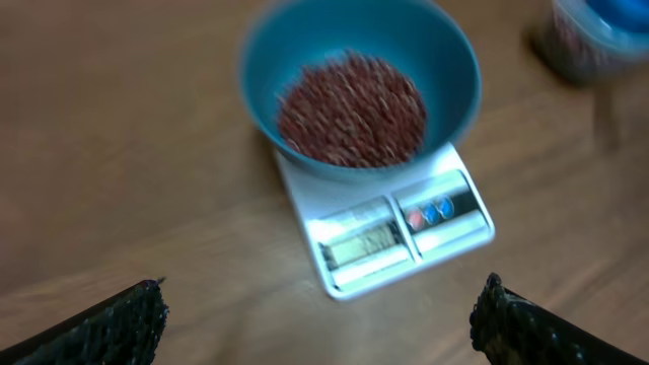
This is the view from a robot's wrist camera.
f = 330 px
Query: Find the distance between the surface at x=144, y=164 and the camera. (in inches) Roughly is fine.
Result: 12 in
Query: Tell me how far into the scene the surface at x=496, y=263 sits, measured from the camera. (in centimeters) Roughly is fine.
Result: 28 cm
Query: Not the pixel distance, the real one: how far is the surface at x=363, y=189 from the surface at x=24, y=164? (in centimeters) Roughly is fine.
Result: 31 cm
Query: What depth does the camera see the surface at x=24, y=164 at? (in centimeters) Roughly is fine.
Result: 30 cm
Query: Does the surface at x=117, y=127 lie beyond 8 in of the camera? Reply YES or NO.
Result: YES
